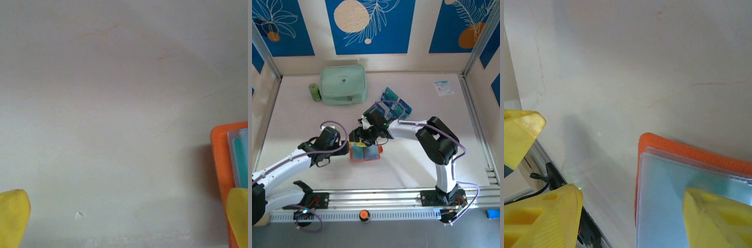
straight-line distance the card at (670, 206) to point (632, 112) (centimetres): 7.1
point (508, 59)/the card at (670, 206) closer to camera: card at (670, 206)
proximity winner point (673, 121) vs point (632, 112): point (673, 121)
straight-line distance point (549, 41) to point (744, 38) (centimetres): 23.1
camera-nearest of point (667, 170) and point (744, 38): point (744, 38)
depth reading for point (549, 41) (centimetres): 25.0
